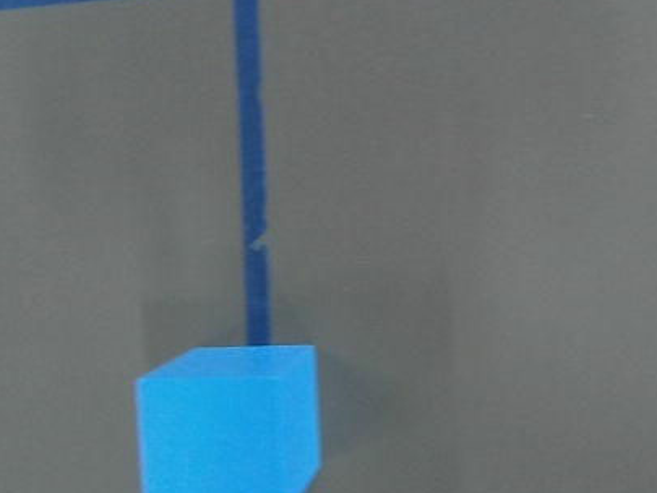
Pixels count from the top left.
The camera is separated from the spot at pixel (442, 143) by 277 millimeters.
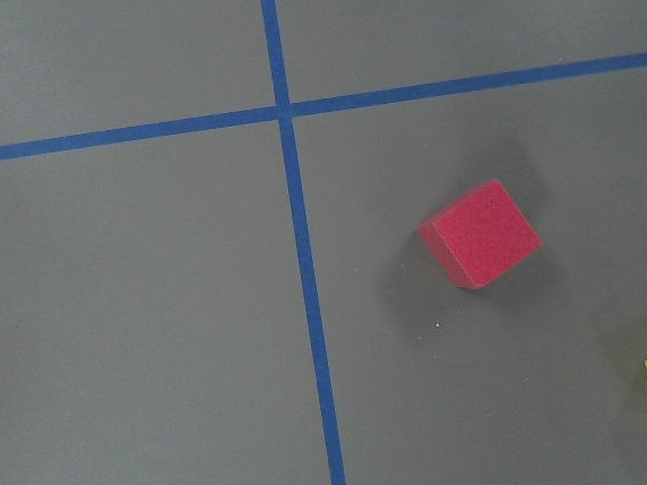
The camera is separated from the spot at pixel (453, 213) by 320 millimeters.
